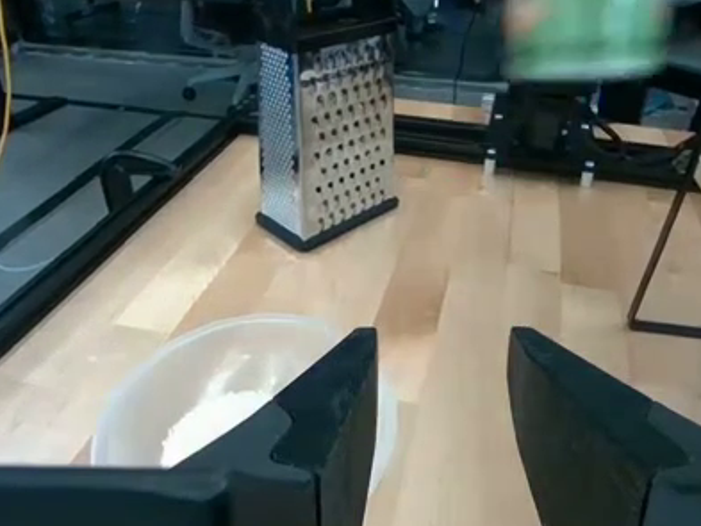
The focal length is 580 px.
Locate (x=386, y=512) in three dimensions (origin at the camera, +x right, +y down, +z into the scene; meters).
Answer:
(0.020, 0.136, 0.317)

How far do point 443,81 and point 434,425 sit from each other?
321.4 centimetres

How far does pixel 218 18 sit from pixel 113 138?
747 millimetres

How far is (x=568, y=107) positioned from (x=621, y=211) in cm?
12.5

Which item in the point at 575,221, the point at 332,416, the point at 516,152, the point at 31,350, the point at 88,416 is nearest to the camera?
the point at 332,416

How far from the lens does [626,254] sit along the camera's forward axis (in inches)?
20.13

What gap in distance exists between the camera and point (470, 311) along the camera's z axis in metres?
0.450

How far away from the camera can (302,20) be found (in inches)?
16.84

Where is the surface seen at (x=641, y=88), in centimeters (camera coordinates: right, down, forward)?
(45.0, -27.0, 85.5)

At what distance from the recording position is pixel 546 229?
54.6 centimetres

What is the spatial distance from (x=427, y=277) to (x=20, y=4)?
3987 millimetres

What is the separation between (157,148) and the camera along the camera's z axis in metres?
2.667

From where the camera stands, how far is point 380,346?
0.420 metres

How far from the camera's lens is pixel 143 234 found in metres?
0.540

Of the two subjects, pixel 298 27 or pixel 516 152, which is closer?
pixel 298 27

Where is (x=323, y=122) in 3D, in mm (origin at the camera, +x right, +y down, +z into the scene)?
(-21, -116, 473)

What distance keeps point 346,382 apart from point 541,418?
0.030m

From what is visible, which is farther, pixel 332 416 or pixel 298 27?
pixel 298 27

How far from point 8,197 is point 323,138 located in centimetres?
227.8

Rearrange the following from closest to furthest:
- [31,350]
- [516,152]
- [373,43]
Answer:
1. [31,350]
2. [373,43]
3. [516,152]

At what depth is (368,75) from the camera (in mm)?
486

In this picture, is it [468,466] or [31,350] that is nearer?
[468,466]

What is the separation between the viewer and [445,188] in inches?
24.14
